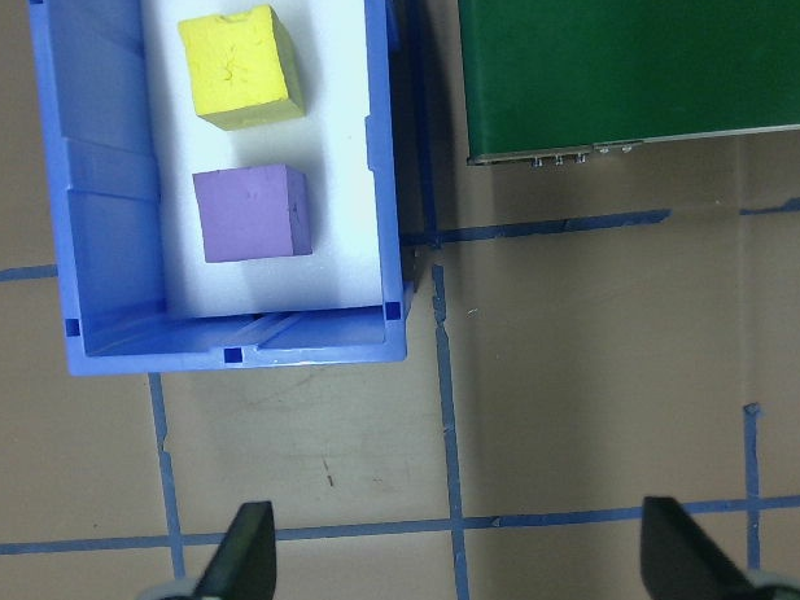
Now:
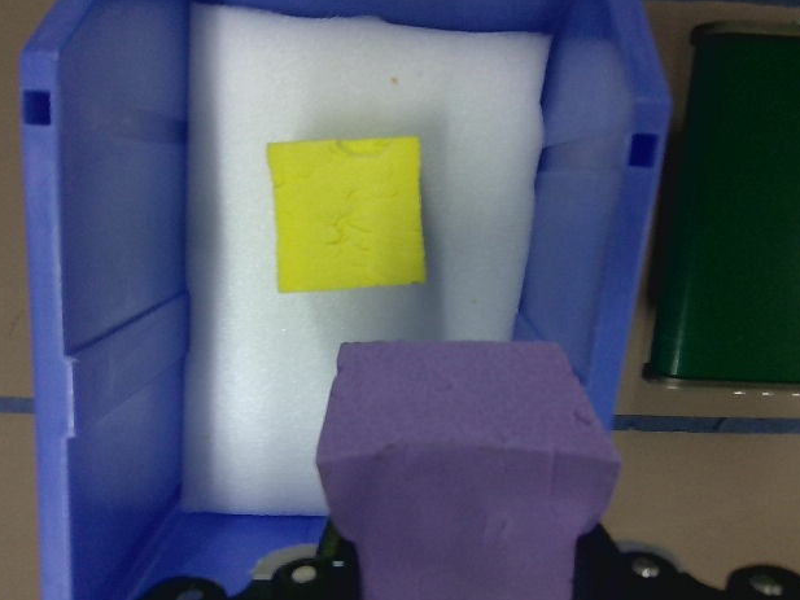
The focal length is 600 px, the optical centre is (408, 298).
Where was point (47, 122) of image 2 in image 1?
[41, 1]
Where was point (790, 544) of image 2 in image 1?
[639, 318]
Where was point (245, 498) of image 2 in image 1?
[210, 302]
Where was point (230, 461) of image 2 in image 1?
[196, 277]
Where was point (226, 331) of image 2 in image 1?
[183, 181]
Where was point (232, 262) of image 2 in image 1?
[183, 132]
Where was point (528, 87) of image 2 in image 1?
out of view
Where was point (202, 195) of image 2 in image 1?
[159, 88]
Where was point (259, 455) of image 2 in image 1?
[216, 270]
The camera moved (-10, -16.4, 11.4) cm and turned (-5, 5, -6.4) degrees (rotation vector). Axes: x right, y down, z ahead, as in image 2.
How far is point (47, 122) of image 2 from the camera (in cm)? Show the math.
Same point in image 1: (41, 1)
Lens distortion: small
Corrected for the turn = (41, 1) rotated by (5, -5, 6.4) degrees = (-14, -136)
Shift in y = -136 - 122 = -258 px
Pixels from centre = -136 - 298 = -434 px
Depth = (focal length × move down - pixels from centre × move ahead) / shift = (600 × (-16.4) - (-434) × 11.4) / (-258) = (-9840 - (-4947.6)) / (-258) = -4892.4 / (-258) = 19.0 cm
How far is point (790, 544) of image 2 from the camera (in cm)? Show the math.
Same point in image 1: (639, 318)
Lens distortion: small
Corrected for the turn = (639, 318) rotated by (5, -5, 6.4) degrees = (580, 288)
Shift in y = 288 - 544 = -256 px
Pixels from centre = 288 - 298 = -10 px
Depth = (focal length × move down - pixels from centre × move ahead) / shift = (600 × (-16.4) - (-10) × 11.4) / (-256) = (-9840 - (-114)) / (-256) = -9726 / (-256) = 38.0 cm
